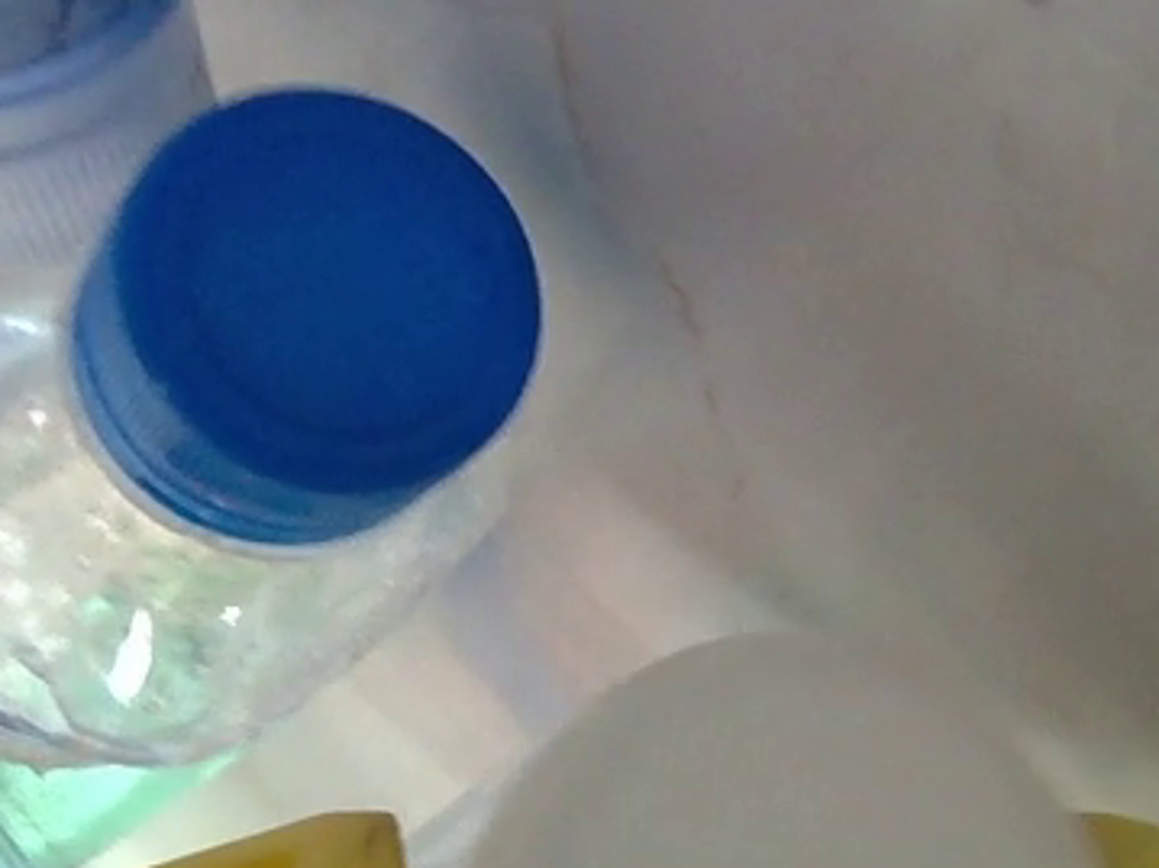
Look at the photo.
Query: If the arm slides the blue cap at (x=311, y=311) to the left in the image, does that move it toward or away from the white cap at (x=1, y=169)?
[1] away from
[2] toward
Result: 2
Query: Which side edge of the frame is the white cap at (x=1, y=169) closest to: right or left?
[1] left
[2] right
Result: 1
